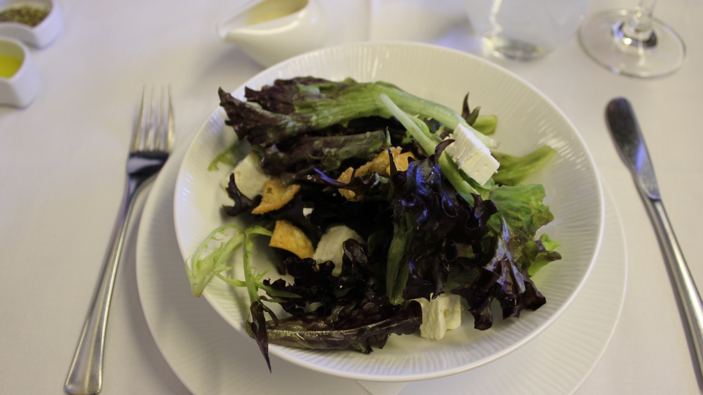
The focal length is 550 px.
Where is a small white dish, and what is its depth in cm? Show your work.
Position in the image: (276, 26)
Edge pixels: (218, 34), (325, 21)
Size in pixels = √((325 − 218)² + (34 − 21)²) = 108 px
Real size ≈ 6.7 cm
Depth = focal length × real size ÷ size in pixels = 550 × 6.7 ÷ 108 = 34.1 cm
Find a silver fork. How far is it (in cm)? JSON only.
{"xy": [138, 175], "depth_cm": 30.5}
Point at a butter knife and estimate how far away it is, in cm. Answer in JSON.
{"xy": [672, 252], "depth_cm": 27.5}
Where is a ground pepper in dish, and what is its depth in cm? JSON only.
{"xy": [17, 16], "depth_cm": 38.3}
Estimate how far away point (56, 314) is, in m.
0.26
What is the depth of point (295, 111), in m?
0.25
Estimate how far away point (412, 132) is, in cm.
24.0
